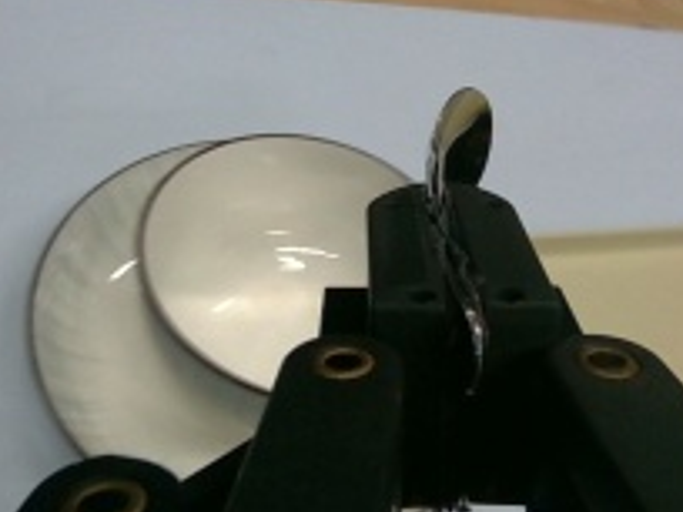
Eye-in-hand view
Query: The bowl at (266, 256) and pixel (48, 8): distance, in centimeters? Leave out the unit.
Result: 22.0
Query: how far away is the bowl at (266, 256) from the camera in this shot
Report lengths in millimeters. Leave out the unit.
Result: 289
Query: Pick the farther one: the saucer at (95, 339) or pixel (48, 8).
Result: pixel (48, 8)
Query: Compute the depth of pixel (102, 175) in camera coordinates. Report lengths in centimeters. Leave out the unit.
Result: 33.7
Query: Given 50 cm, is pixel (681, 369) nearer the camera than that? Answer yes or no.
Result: yes
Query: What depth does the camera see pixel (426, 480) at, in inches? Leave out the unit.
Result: 3.3
